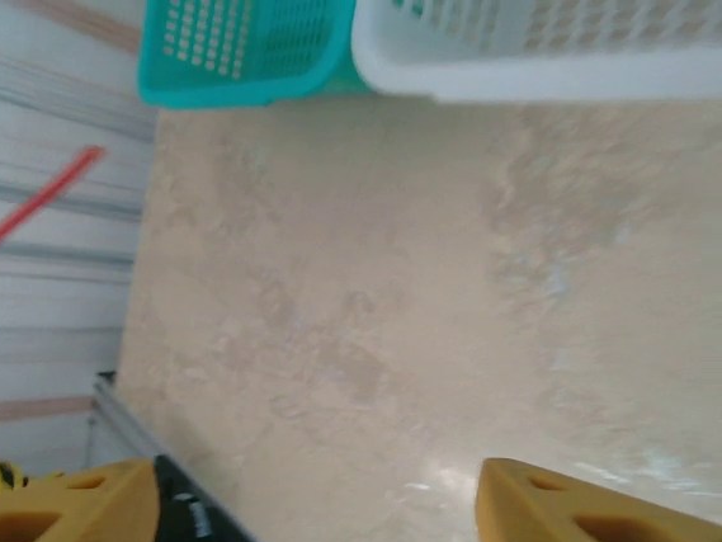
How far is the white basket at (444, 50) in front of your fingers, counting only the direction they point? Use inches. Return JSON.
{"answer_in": 10.0}
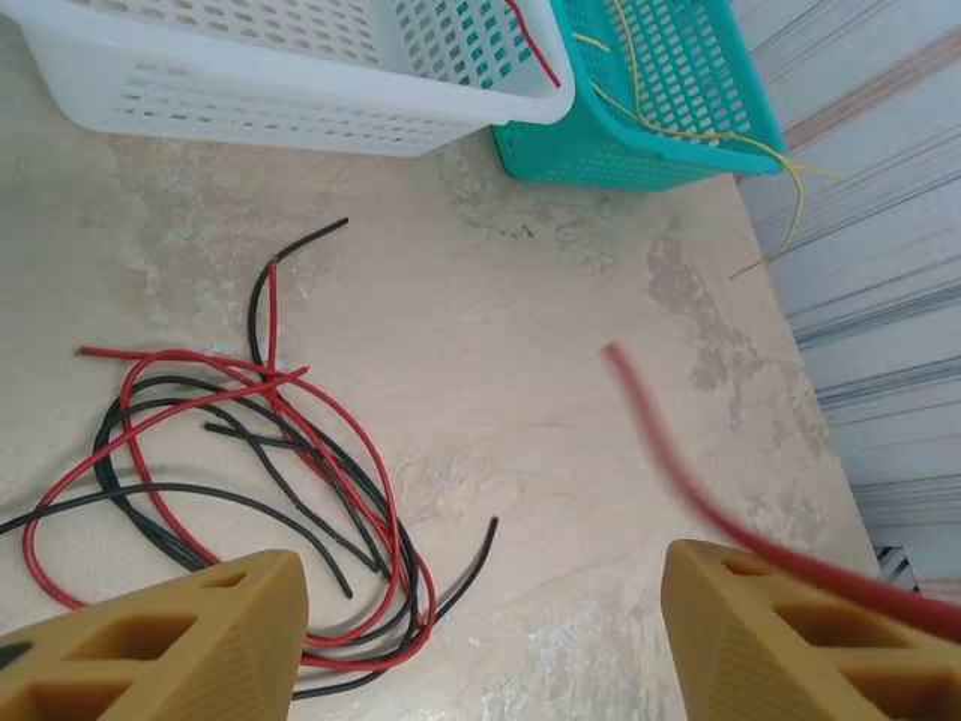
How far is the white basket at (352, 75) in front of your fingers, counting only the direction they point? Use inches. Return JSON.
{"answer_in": 7.0}
